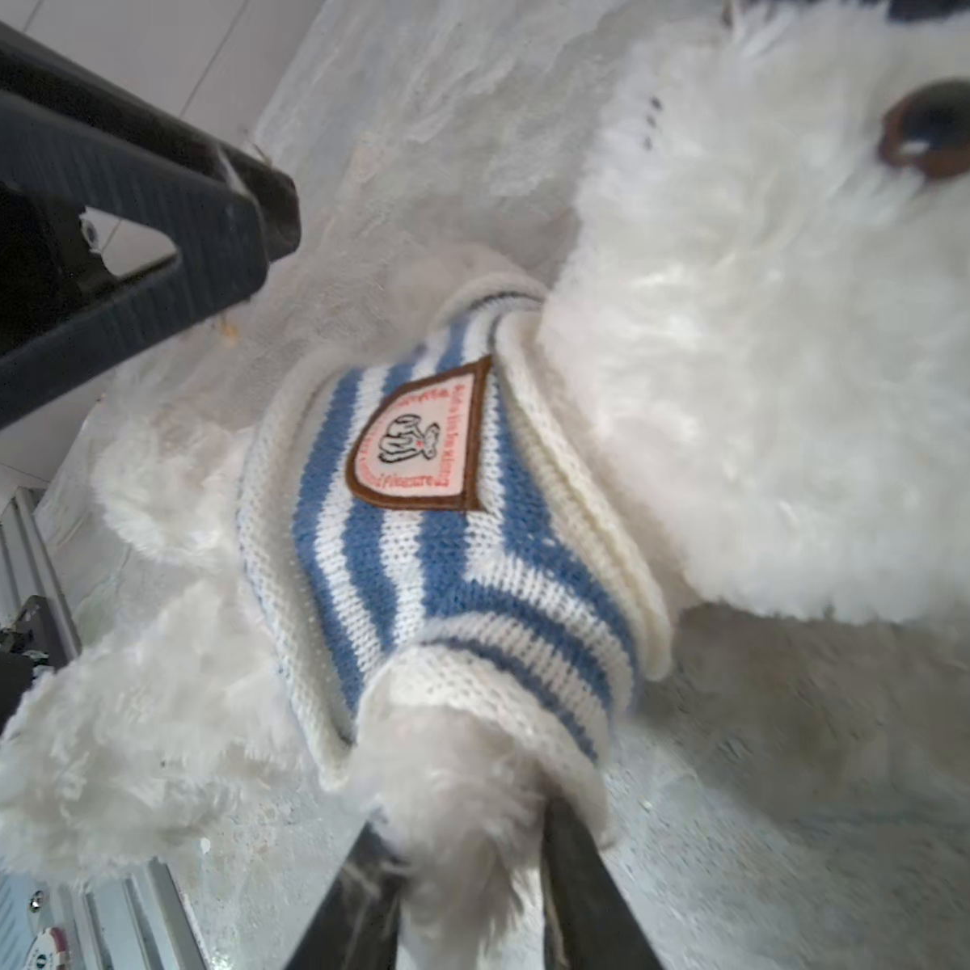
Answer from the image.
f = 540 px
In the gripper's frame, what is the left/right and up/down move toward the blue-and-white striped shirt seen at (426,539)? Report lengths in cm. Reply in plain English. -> To center the blue-and-white striped shirt seen at (426,539) on the tool axis, the gripper moves 0.6 cm left and 3.4 cm up.
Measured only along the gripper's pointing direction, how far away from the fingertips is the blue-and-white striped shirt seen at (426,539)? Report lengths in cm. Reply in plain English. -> Counting only the direction the gripper points, the blue-and-white striped shirt seen at (426,539) is ahead of the jaw tips by 3.6 cm.
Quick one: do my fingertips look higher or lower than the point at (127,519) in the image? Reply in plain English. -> In the image, the fingertips appear lower than the point at (127,519).
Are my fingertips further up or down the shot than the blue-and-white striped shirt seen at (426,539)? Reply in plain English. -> In the shot, the fingertips appear further down.
